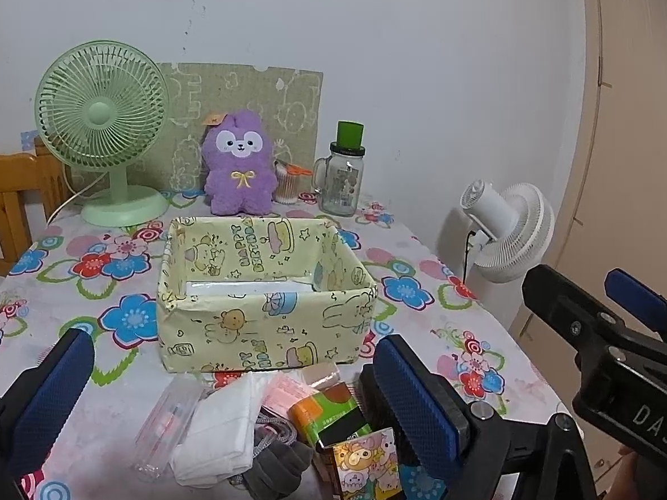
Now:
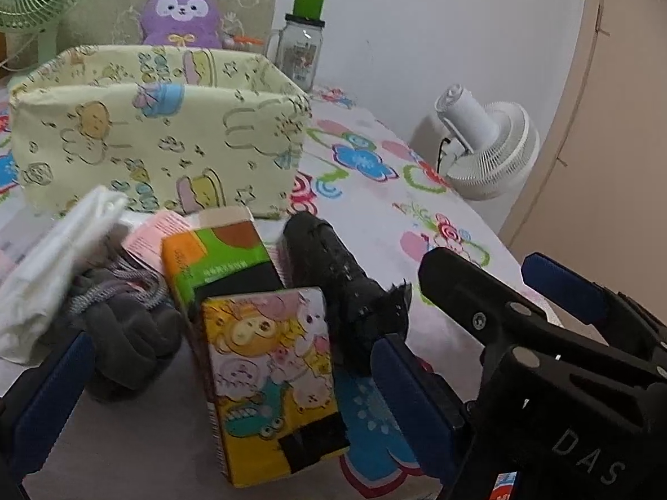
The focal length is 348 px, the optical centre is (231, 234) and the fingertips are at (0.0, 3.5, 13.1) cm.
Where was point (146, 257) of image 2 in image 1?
[275, 409]
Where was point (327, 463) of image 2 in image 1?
out of view
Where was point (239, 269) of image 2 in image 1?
[342, 416]
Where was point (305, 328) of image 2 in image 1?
[384, 450]
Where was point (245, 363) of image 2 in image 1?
[356, 474]
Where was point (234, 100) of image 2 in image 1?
[330, 300]
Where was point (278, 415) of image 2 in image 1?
[372, 496]
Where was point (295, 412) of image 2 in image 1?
[380, 494]
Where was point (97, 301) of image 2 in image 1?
[264, 449]
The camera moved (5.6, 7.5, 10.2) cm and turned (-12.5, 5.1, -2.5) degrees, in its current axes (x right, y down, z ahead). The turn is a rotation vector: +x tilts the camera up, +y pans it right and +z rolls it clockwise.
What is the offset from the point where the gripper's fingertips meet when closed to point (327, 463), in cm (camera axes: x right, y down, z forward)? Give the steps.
Same point in image 1: out of view, so can't triangulate
Depth ≈ 12.7 cm
Right of the camera ≈ 4.3 cm
Down from the camera ≈ 10.3 cm
From the fingertips = (right, down, depth) - fingertips = (4.3, 10.3, 12.7) - (0.0, 3.5, 13.1) = (4.3, 6.8, -0.4) cm
Between the fingers? no
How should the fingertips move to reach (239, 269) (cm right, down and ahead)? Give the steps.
Same point in image 1: (342, 416)
Lens distortion: too large to triangulate
Depth ≈ 16.8 cm
Right of the camera = (x - centre x) · depth / focal length = (239 - 231) · 16.8 / 348 = 0.4 cm
Down from the camera = (y - centre y) · depth / focal length = (269 - 234) · 16.8 / 348 = 1.7 cm
From the fingertips = (right, down, depth) - fingertips = (0.4, 1.7, 16.8) - (0.0, 3.5, 13.1) = (0.4, -1.8, 3.7) cm
Between the fingers? no
